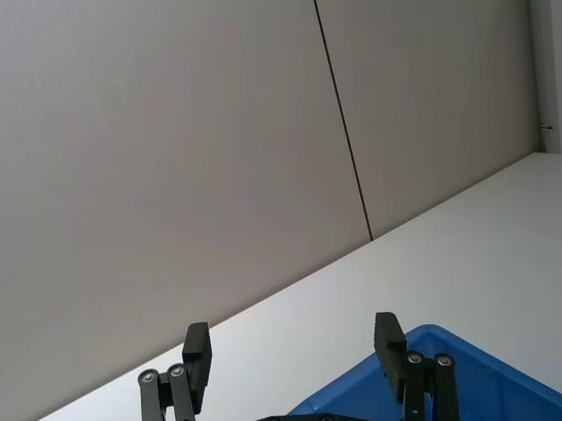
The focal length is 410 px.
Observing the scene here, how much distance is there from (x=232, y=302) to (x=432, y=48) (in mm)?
510

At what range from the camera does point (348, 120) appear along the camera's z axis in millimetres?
611

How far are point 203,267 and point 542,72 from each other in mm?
687

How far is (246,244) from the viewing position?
56.6cm

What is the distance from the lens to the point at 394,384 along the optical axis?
0.520 feet

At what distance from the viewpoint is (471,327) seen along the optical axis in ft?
1.418

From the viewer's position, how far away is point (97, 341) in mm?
490

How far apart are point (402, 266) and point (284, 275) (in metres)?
0.169

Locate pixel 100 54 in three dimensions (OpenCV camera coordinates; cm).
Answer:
(-20.2, -17.5, 43.9)

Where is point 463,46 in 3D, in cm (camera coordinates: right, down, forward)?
(31.0, -27.8, 68.2)

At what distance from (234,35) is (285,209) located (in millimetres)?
244

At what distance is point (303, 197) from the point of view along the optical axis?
597mm

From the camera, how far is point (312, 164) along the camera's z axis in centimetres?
59.3

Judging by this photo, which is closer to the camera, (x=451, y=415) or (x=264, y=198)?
(x=451, y=415)

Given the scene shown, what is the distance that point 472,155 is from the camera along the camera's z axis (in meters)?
0.746

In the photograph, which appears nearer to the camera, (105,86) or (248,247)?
(105,86)

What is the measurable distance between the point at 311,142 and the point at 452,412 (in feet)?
1.570

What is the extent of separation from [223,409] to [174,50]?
40.4 centimetres

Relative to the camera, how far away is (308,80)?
56.6 cm

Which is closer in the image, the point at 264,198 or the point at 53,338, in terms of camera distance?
the point at 53,338

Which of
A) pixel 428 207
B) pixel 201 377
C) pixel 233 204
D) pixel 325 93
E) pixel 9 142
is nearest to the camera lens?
pixel 201 377

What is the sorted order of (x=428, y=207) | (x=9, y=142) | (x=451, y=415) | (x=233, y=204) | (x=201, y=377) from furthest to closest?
(x=428, y=207), (x=233, y=204), (x=9, y=142), (x=201, y=377), (x=451, y=415)

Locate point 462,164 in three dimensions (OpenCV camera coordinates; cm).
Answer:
(32.9, -8.4, 73.8)
